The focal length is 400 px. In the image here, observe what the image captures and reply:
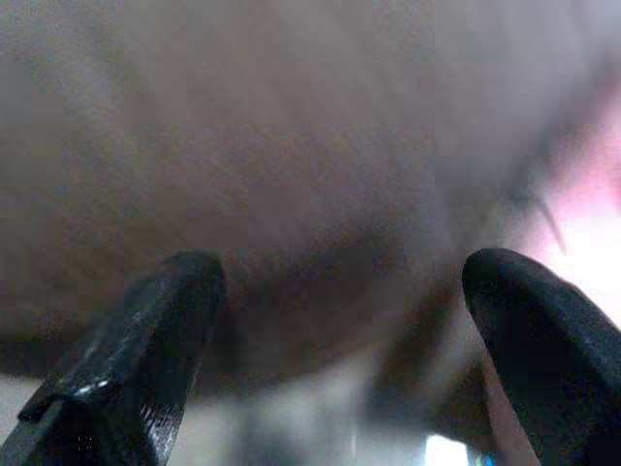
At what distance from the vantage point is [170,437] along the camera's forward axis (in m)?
0.069

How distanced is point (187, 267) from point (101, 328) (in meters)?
0.023

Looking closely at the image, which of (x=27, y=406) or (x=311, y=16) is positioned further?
(x=311, y=16)

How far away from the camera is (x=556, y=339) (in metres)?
0.068

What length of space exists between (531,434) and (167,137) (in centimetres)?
11.2

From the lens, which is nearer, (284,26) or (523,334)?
(523,334)

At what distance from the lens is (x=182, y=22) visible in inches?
4.33

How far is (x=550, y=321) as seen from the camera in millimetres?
70

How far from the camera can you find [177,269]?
0.269 ft

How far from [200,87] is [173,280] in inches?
2.34

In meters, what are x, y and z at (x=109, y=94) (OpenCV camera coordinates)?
(-0.056, -0.038, 0.108)

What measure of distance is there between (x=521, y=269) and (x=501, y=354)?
0.019 meters

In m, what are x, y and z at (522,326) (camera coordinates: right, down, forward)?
(0.042, 0.019, 0.078)

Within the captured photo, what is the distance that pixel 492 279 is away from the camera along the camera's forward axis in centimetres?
9.0

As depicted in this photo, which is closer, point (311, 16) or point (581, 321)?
point (581, 321)

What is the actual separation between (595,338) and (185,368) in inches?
2.87

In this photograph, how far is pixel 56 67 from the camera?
0.107 meters

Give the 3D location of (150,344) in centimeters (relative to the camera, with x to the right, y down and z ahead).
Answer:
(-2.6, 1.8, 6.4)

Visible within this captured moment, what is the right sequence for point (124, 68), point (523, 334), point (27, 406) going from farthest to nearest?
point (124, 68)
point (523, 334)
point (27, 406)

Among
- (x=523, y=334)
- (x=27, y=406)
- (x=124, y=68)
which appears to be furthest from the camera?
(x=124, y=68)

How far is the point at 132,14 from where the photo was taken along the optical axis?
108mm

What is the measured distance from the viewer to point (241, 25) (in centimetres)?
11.1
